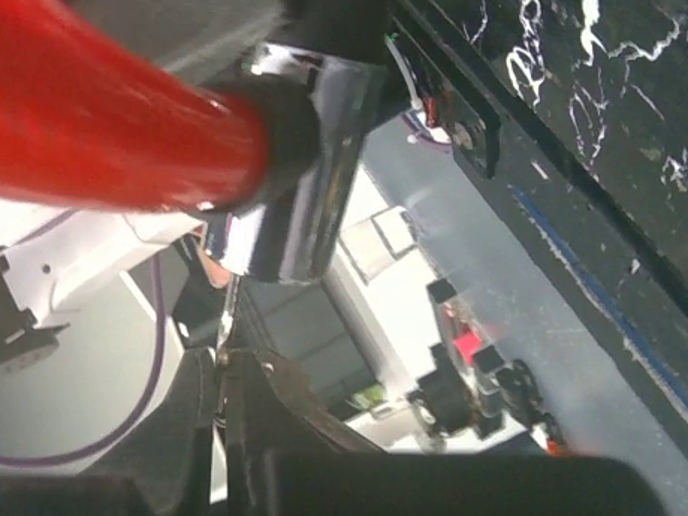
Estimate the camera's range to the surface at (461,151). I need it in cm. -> The surface at (461,151) sits about 49.6 centimetres away.
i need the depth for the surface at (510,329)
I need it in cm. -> The depth is 67.8 centimetres.
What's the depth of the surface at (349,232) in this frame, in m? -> It's 0.881 metres away.
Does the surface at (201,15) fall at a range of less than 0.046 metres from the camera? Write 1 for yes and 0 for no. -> 0
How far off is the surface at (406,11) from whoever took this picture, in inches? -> I'd say 17.3 inches.
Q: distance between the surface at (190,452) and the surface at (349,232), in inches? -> About 31.6 inches.
